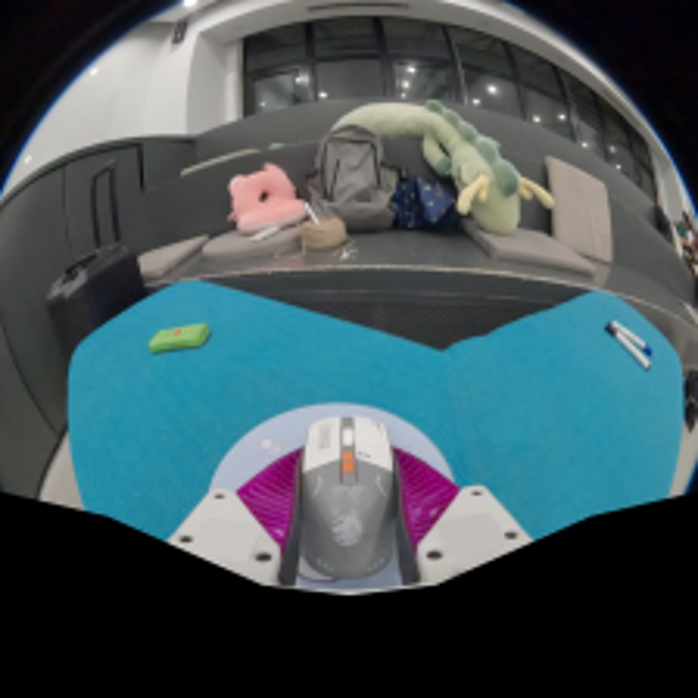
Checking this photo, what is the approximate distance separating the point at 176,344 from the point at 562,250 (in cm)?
119.1

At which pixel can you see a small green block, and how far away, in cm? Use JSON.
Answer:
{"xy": [179, 334], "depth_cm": 37.5}

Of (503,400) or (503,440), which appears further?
(503,400)

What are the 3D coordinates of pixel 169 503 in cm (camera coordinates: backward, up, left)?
(-17.2, -14.0, 16.1)

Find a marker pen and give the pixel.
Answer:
[627, 344]

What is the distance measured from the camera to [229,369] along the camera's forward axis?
332 mm

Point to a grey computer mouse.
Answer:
[344, 500]

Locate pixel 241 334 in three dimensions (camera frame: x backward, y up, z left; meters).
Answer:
(-0.402, 0.020, 0.168)

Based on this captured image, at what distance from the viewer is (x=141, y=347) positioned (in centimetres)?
38.8

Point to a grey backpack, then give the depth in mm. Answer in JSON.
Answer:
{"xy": [350, 182], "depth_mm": 855}

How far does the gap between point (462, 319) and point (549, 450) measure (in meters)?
0.503

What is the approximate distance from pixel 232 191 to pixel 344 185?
0.469 metres

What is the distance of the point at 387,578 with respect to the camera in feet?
0.429

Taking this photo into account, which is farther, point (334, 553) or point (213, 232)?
point (213, 232)

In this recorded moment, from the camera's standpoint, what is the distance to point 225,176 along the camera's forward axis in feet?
3.226

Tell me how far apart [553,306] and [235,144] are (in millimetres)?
1939

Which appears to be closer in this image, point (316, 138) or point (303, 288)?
point (303, 288)

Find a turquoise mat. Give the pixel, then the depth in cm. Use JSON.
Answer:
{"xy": [219, 422], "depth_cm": 25.7}

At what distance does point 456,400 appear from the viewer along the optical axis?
0.877ft

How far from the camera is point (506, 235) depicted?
31.19 inches

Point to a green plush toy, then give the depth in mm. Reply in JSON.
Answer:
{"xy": [437, 141], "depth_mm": 802}

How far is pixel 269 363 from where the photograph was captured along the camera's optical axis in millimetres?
339

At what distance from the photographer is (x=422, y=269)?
2.006 ft
